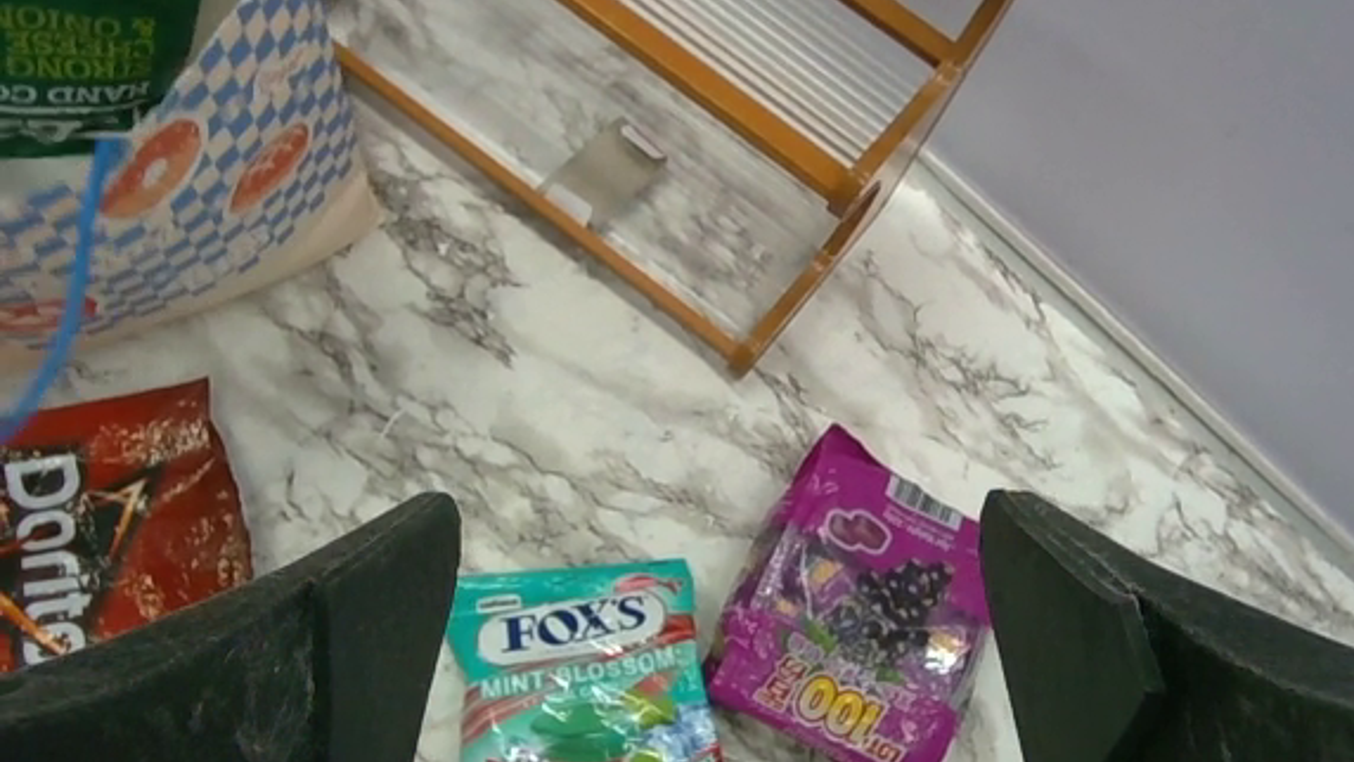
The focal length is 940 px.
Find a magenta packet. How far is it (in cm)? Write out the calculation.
Position in the image: (855, 618)
Edges: (798, 736), (944, 504)
Size in the image = √((944 - 798)² + (736 - 504)²) = 274 px
Physical size ≈ 15.3 cm
Distance = focal length · physical size / size in the image = 940 · 15.3 / 274 = 52.5 cm
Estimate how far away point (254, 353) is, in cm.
53.0
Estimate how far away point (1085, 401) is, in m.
0.659
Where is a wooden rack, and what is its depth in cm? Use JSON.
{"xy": [753, 50], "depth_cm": 52.0}
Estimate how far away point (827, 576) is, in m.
0.497
